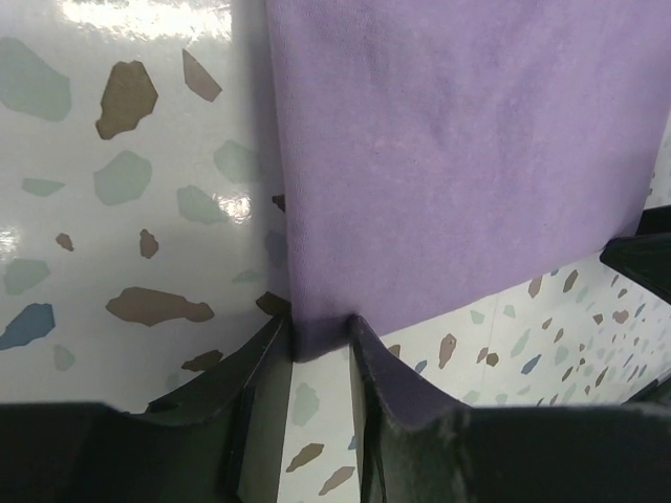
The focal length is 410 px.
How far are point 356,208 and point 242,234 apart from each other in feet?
0.128

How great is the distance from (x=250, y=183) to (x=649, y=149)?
228 millimetres

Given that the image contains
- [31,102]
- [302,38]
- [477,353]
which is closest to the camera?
[31,102]

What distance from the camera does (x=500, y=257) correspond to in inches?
7.51

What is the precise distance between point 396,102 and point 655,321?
1.239 ft

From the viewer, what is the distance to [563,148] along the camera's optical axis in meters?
0.189

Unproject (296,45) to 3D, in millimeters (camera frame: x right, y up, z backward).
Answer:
(-13, 58, -113)

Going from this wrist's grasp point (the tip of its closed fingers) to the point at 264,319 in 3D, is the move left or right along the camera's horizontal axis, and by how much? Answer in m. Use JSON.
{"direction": "left", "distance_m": 0.020}

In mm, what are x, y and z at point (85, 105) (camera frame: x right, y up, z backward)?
(-62, 36, -98)

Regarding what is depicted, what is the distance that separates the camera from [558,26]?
16.3 cm

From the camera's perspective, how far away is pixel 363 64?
0.407ft

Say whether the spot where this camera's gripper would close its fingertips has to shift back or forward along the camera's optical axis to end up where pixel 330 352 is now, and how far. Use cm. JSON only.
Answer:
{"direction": "forward", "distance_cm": 2.1}

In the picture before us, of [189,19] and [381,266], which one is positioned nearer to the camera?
[189,19]

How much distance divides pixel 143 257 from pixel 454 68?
11.9 centimetres

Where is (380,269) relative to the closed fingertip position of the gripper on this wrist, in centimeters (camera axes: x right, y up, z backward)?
(2.2, 1.9, -0.6)

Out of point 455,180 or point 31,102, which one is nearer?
point 31,102

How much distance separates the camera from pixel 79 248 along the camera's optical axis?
108 millimetres

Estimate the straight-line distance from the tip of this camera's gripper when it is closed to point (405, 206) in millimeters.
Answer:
52

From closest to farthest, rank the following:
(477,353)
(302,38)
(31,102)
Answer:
(31,102) < (302,38) < (477,353)

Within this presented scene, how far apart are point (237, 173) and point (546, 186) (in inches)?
5.71

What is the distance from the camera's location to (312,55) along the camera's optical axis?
0.116 m

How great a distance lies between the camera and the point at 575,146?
19.3 cm

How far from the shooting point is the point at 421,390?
0.262 ft

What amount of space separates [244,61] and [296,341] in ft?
0.302

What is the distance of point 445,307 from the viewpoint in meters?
0.185

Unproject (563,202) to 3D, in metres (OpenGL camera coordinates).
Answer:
(0.110, 0.026, -0.202)

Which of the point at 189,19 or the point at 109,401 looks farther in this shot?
the point at 109,401
